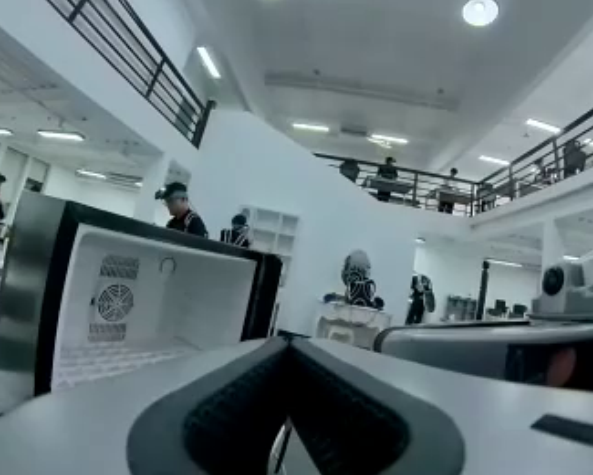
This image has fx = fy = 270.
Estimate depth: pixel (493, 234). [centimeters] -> The camera is 473.3 cm from pixel (493, 234).
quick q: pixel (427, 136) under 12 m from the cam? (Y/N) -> Y
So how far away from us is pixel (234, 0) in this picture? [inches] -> Somewhere near 126.4 in.
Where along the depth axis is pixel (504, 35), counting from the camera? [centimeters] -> Close to 283.7 cm.
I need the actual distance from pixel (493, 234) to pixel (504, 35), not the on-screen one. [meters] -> 3.514 m or so.
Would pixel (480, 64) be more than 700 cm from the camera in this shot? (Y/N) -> N
